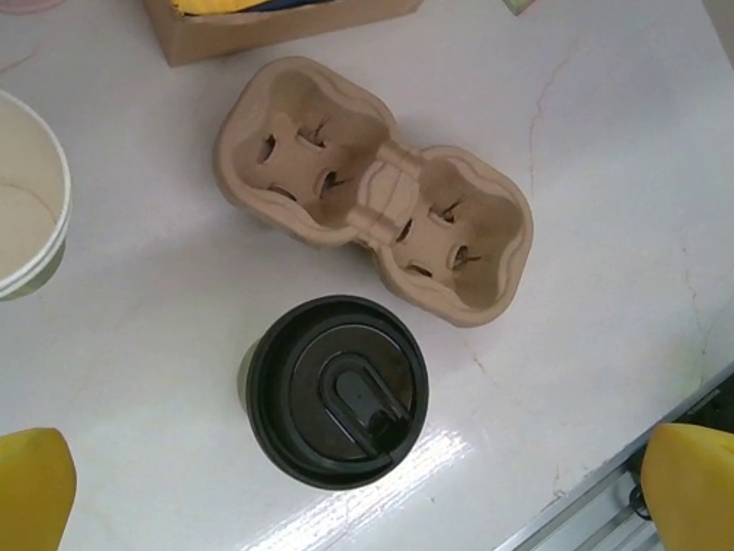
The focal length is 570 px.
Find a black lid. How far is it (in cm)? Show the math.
Position in the image: (338, 374)
Edge pixels: (337, 296), (337, 487)
Apparent size = 487 - 296 = 191 px
Real size: about 8.5 cm
Distance = focal length * real size / apparent size = 570 * 8.5 / 191 = 25.4 cm
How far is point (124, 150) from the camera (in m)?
0.357
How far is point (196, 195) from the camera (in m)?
0.368
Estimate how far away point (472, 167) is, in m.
0.381
